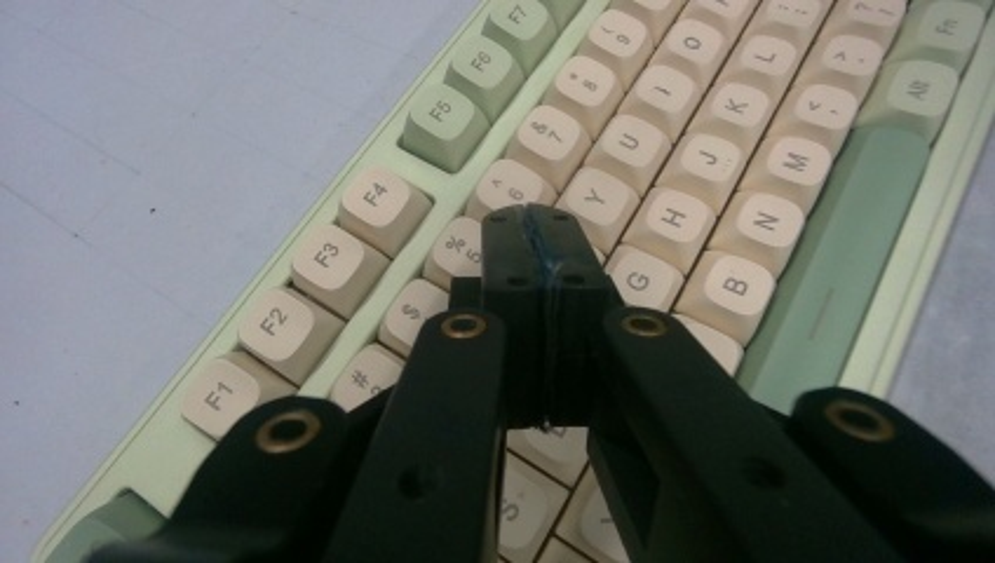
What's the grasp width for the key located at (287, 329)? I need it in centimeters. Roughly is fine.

2 cm

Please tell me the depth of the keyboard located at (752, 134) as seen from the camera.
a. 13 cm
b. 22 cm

a.

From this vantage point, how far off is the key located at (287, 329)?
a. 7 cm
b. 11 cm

b.

